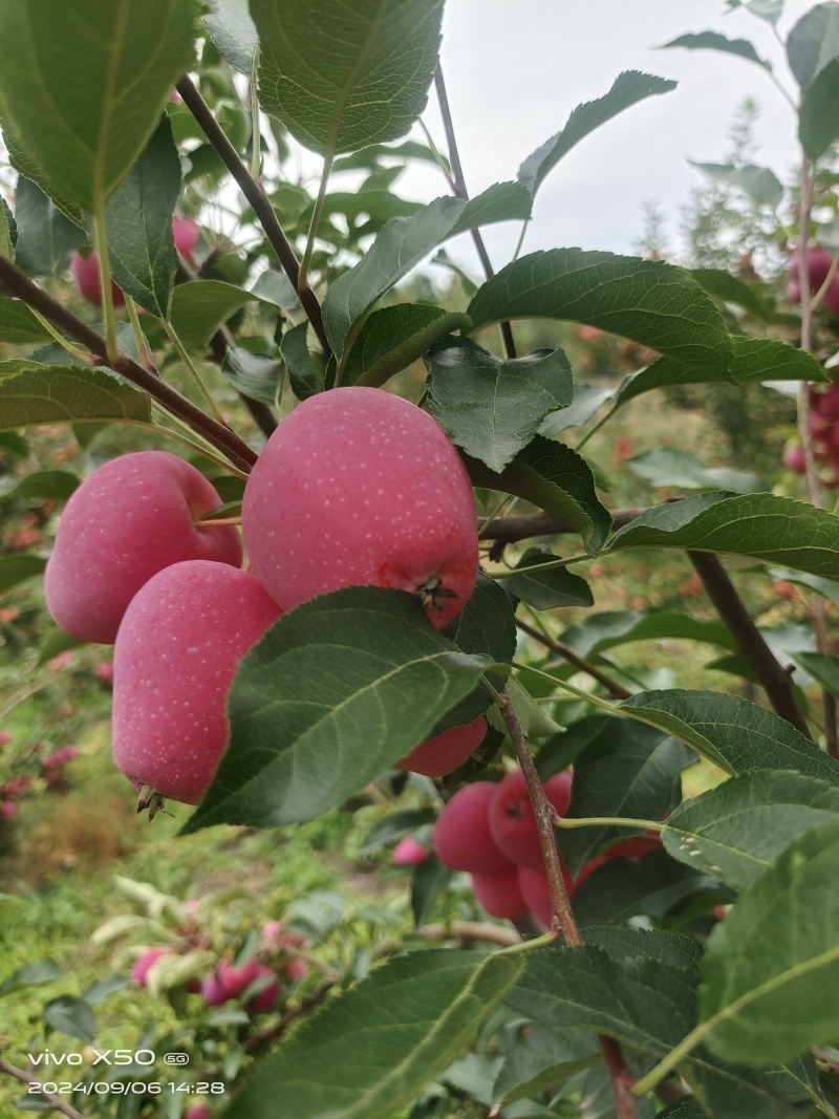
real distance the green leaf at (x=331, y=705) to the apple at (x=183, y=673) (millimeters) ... 51
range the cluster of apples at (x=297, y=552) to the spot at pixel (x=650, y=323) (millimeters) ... 105
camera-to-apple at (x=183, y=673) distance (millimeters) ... 218
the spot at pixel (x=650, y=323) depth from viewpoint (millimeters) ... 239
